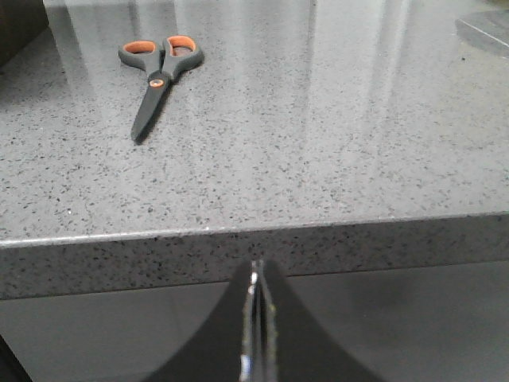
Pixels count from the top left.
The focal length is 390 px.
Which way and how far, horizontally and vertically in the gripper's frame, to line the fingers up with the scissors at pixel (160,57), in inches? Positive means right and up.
(-3.4, 2.0)

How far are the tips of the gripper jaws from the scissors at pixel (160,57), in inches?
12.0

